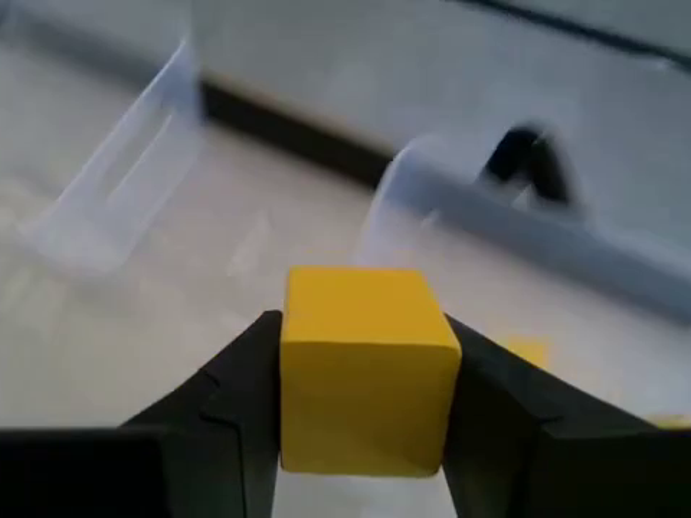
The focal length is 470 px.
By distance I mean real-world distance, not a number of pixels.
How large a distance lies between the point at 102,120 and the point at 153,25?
0.247 feet

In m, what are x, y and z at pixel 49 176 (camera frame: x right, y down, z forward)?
(-0.182, -0.051, 0.271)

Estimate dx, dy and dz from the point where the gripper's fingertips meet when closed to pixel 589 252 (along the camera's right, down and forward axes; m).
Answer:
(0.117, -0.022, 0.127)

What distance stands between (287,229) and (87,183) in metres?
0.13

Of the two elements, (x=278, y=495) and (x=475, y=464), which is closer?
(x=475, y=464)

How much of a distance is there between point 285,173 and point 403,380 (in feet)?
0.71

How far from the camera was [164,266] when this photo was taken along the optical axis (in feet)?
0.83

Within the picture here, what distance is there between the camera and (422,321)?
8.6cm

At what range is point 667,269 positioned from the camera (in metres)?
0.23

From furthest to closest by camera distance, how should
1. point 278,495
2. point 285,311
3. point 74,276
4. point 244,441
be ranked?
point 74,276 > point 278,495 > point 285,311 > point 244,441

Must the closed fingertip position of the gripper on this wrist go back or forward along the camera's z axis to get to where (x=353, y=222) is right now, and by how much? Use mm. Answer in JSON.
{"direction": "forward", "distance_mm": 160}

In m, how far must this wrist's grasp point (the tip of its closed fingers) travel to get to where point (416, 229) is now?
0.17

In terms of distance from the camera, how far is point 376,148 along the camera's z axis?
0.27 metres

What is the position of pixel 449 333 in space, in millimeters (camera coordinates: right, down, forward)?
(18, 13, 83)

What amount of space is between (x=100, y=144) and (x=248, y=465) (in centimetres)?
27.4

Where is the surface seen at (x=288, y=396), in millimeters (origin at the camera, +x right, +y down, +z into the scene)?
(-10, 24, 80)

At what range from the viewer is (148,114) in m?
0.29

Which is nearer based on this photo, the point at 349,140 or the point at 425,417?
the point at 425,417

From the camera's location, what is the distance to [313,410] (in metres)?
0.08

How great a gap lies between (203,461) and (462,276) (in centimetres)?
22.4

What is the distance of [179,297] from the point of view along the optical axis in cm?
24.8

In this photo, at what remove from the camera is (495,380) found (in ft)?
0.24

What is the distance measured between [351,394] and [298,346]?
1.3 cm

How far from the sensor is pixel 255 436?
0.238 ft

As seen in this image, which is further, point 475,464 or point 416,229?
point 416,229

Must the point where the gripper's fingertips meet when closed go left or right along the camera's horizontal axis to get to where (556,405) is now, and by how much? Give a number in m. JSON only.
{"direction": "right", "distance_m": 0.028}

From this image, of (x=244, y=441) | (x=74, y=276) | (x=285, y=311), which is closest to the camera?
(x=244, y=441)
